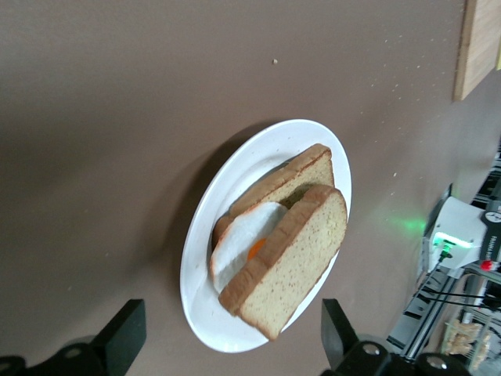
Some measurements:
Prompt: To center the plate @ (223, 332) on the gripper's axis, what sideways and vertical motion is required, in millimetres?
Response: The alignment correction needed for the plate @ (223, 332) in gripper coordinates is 16 mm left and 72 mm down.

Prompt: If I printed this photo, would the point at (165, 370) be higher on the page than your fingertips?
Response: No.

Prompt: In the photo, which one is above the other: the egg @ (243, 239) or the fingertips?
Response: In the photo, the egg @ (243, 239) is above the fingertips.

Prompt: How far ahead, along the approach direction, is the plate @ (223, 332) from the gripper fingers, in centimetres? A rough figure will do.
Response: The remaining forward travel before the fingers are even with the plate @ (223, 332) is 10 cm.

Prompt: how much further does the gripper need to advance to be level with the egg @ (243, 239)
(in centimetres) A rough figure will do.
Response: In the pointing direction, the distance still to close between the jaws and the egg @ (243, 239) is 9 cm.

